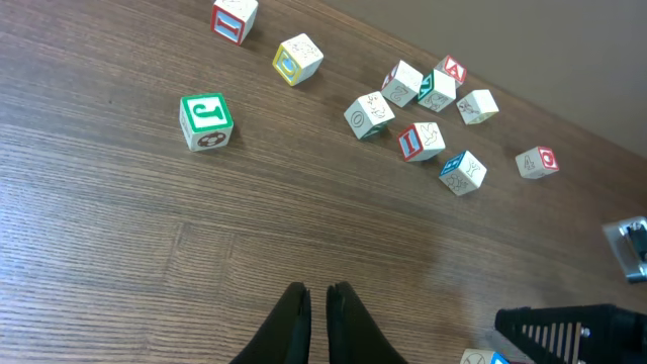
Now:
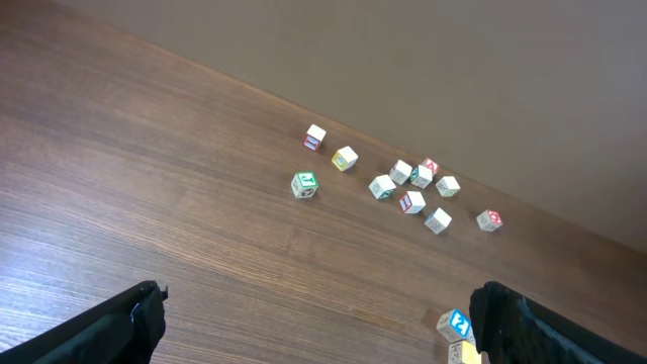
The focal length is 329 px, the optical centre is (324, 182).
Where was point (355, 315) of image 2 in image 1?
out of view
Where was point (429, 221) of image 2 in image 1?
[448, 176]
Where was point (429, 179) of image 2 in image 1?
[450, 96]
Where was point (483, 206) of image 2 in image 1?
[525, 136]
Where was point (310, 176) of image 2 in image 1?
[216, 104]
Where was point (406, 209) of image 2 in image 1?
[411, 156]
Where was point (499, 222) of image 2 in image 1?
[554, 167]
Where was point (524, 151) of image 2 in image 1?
[616, 42]
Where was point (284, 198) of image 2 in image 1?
[162, 154]
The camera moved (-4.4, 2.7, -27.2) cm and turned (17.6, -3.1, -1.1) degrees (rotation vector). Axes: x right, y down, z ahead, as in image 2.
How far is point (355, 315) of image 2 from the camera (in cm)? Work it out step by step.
Same point in image 1: out of view, so can't triangulate
Depth by eye ≈ 43.8 cm
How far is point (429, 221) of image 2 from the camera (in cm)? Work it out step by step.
Same point in image 1: (448, 176)
Lens distortion: small
With the camera's turn undone = (448, 176) rotated by (-17.6, 3.1, 1.1) degrees = (474, 284)
Parallax in y = 284 - 221 = 63 px
Pixels from centre = 284 - 182 = 102 px
Depth = (focal length × move down - pixels from centre × move ahead) / parallax = (329 × 2.7 - 102 × (-27.2)) / 63 = (888.3 - (-2774.4)) / 63 = 3662.7 / 63 = 58.1 cm
